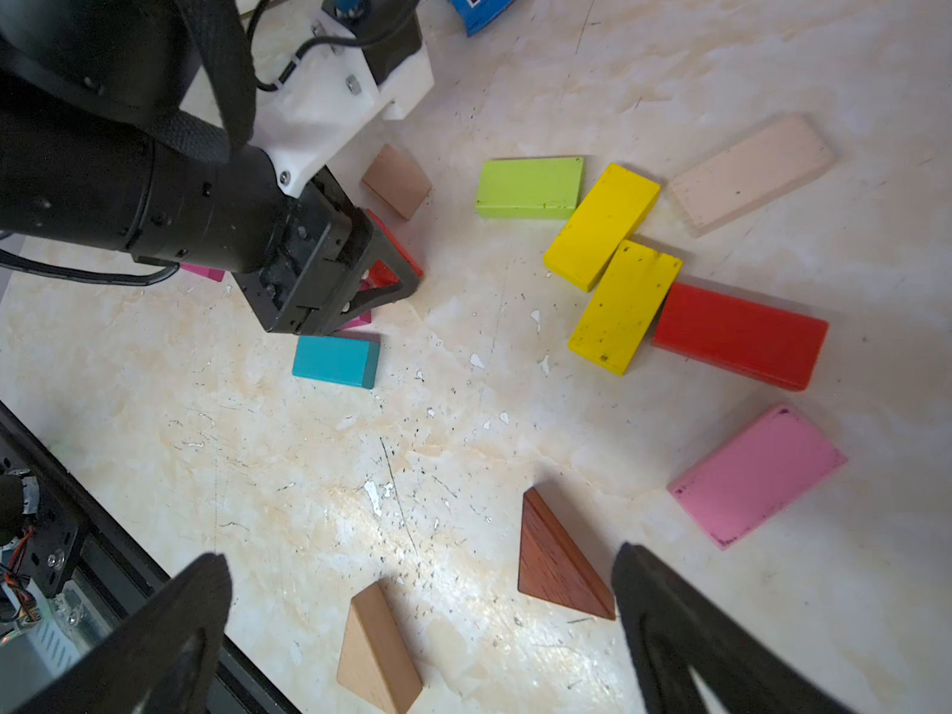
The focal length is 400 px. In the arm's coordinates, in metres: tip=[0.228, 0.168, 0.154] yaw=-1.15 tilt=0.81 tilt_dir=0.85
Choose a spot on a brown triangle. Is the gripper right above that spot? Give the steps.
Brown triangle: pixel (559, 576)
Going straight down, the gripper lands at: (516, 512)
Error right in the image ≈ 0.018 m
Error up in the image ≈ -0.024 m
Image right, in the arm's axes = (cos(yaw), sin(yaw)) = (cos(-1.15), sin(-1.15)) = (0.408, -0.913)
Image up, in the arm's axes = (-sin(yaw), cos(yaw)) = (0.913, 0.408)
Move = error right × image right + error up × image up = 0.018 × (0.408, -0.913) + (-0.024) × (0.913, 0.408) = (-0.015, -0.026) m
Target = tip + move = (0.228, 0.168) + (-0.015, -0.026) = (0.213, 0.142) m
Distance to move = √((-0.015)² + (-0.026)²) = 0.030 m
Lined up (within 0.02 m)? 0.030 ≥ 0.02, so no
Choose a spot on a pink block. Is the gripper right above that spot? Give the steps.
Pink block: pixel (752, 477)
Going straight down, the gripper lands at: (516, 512)
Error right in the image ≈ 0.100 m
Error up in the image ≈ 0.017 m
Image right, in the arm's axes = (cos(yaw), sin(yaw)) = (cos(-1.15), sin(-1.15)) = (0.408, -0.913)
Image up, in the arm's axes = (-sin(yaw), cos(yaw)) = (0.913, 0.408)
Move = error right × image right + error up × image up = 0.100 × (0.408, -0.913) + 0.017 × (0.913, 0.408) = (0.056, -0.084) m
Target = tip + move = (0.228, 0.168) + (0.056, -0.084) = (0.284, 0.084) m
Distance to move = √(0.056² + (-0.084)²) = 0.101 m
Lined up (within 0.02 m)? 0.101 ≥ 0.02, so no
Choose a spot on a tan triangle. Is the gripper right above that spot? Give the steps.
Tan triangle: pixel (376, 665)
Going straight down, the gripper lands at: (516, 512)
Error right in the image ≈ -0.077 m
Error up in the image ≈ -0.075 m
Image right, in the arm's axes = (cos(yaw), sin(yaw)) = (cos(-1.15), sin(-1.15)) = (0.408, -0.913)
Image up, in the arm's axes = (-sin(yaw), cos(yaw)) = (0.913, 0.408)
Move = error right × image right + error up × image up = -0.077 × (0.408, -0.913) + (-0.075) × (0.913, 0.408) = (-0.100, 0.040) m
Target = tip + move = (0.228, 0.168) + (-0.100, 0.040) = (0.128, 0.208) m
Distance to move = √((-0.100)² + 0.040²) = 0.108 m
Lined up (within 0.02 m)? 0.108 ≥ 0.02, so no
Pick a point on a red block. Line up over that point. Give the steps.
Red block: pixel (741, 335)
Going straight down, the gripper lands at: (516, 512)
Error right in the image ≈ 0.105 m
Error up in the image ≈ 0.075 m
Image right, in the arm's axes = (cos(yaw), sin(yaw)) = (cos(-1.15), sin(-1.15)) = (0.408, -0.913)
Image up, in the arm's axes = (-sin(yaw), cos(yaw)) = (0.913, 0.408)
Move = error right × image right + error up × image up = 0.105 × (0.408, -0.913) + 0.075 × (0.913, 0.408) = (0.111, -0.065) m
Target = tip + move = (0.228, 0.168) + (0.111, -0.065) = (0.339, 0.103) m
Distance to move = √(0.111² + (-0.065)²) = 0.129 m
Lined up before moving (within 0.02 m)? 0.129 ≥ 0.02, so no
